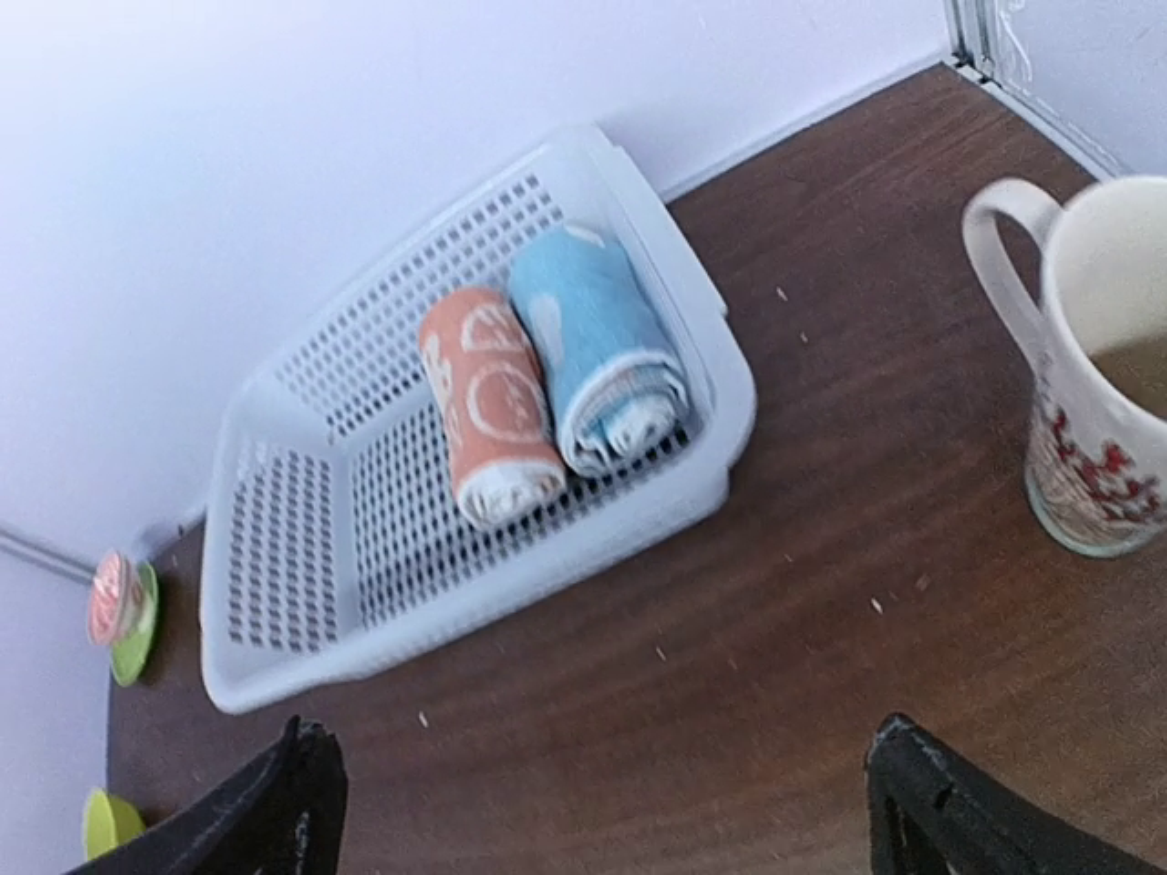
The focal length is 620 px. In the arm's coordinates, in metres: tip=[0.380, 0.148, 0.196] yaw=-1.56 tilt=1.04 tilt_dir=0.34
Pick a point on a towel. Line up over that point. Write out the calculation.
Towel: at (609, 360)
Where the gripper would land: (813, 752)
Error right in the picture ≈ -0.056 m
Error up in the picture ≈ 0.181 m
Picture right, in the arm's axes = (cos(yaw), sin(yaw)) = (cos(-1.56), sin(-1.56)) = (0.011, -1.000)
Picture up, in the arm's axes = (-sin(yaw), cos(yaw)) = (1.000, 0.011)
Move = error right * picture right + error up * picture up = -0.056 * (0.011, -1.000) + 0.181 * (1.000, 0.011) = (0.180, 0.058) m
New position = tip + move = (0.380, 0.148) + (0.180, 0.058) = (0.560, 0.206) m
Length of the move = sqrt(0.180^2 + 0.058^2) = 0.189 m
Lined up before moving (within 0.02 m)? 0.189 >= 0.02, so no
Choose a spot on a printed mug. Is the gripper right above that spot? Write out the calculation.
Printed mug: at (1096, 463)
Where the gripper would land: (813, 752)
Error right in the picture ≈ 0.120 m
Error up in the picture ≈ 0.063 m
Picture right, in the arm's axes = (cos(yaw), sin(yaw)) = (cos(-1.56), sin(-1.56)) = (0.011, -1.000)
Picture up, in the arm's axes = (-sin(yaw), cos(yaw)) = (1.000, 0.011)
Move = error right * picture right + error up * picture up = 0.120 * (0.011, -1.000) + 0.063 * (1.000, 0.011) = (0.064, -0.119) m
New position = tip + move = (0.380, 0.148) + (0.064, -0.119) = (0.444, 0.029) m
Length of the move = sqrt(0.064^2 + (-0.119)^2) = 0.135 m
Lined up (within 0.02 m)? 0.135 >= 0.02, so no
